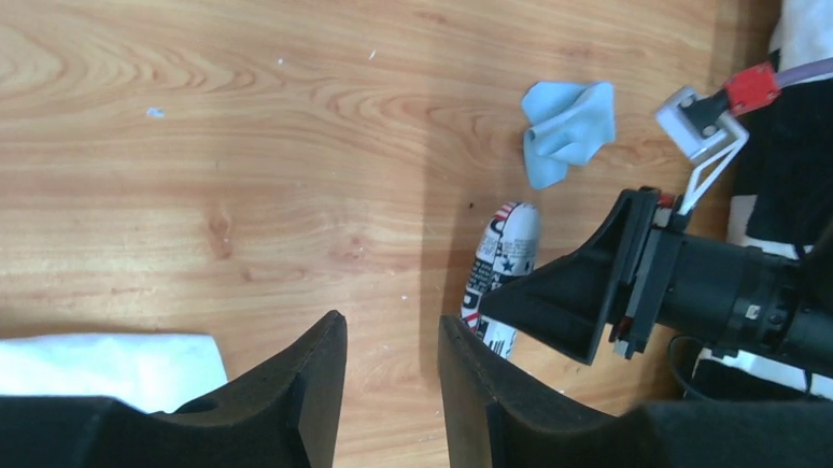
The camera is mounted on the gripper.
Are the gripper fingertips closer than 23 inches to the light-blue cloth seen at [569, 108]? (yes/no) Yes
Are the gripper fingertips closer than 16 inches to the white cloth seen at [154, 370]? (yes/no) Yes
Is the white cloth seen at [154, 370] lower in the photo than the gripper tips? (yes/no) Yes
